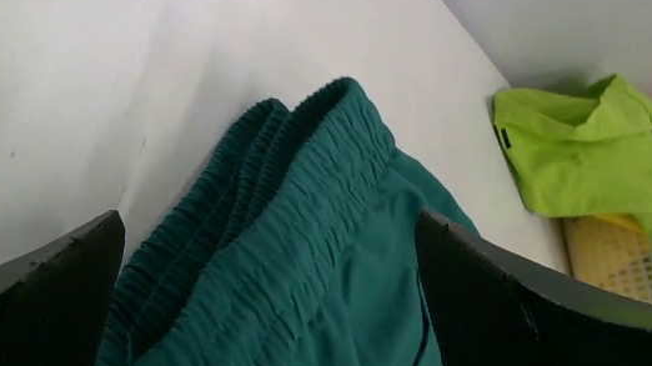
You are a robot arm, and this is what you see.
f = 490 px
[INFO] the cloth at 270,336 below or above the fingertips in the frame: below
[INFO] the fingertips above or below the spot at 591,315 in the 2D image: above
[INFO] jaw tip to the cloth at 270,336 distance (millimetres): 61
